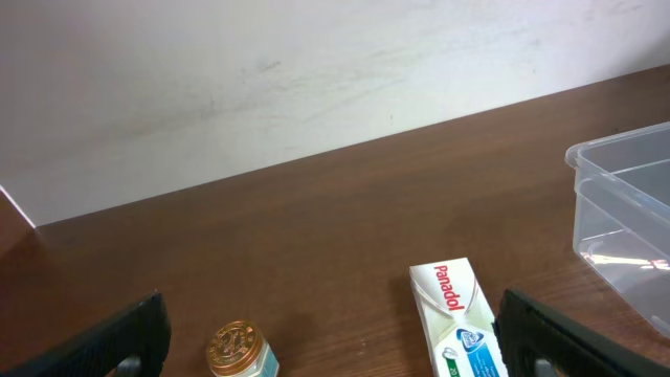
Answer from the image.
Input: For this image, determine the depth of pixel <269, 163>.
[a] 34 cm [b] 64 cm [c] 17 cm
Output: b
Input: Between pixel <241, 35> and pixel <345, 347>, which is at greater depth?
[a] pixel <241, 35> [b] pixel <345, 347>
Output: a
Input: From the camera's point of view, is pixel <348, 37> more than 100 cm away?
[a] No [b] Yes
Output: a
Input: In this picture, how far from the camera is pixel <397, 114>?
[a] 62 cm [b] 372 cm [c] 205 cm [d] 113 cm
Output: a
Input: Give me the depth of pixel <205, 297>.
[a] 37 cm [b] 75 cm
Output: a
